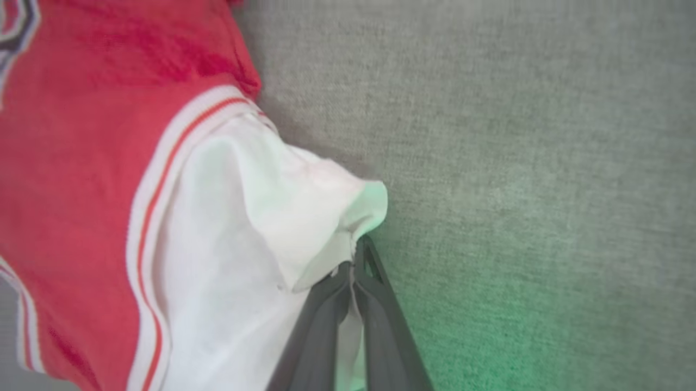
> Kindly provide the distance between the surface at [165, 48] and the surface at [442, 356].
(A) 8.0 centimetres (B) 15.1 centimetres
B
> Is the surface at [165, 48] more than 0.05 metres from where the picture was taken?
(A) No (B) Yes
B
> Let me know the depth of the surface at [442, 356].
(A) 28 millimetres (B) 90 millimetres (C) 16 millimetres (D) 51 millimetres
B
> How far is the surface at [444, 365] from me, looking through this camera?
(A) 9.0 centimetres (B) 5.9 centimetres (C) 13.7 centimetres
A
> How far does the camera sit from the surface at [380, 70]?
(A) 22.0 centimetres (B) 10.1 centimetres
B
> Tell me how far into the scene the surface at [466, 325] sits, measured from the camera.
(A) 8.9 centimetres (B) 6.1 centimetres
A
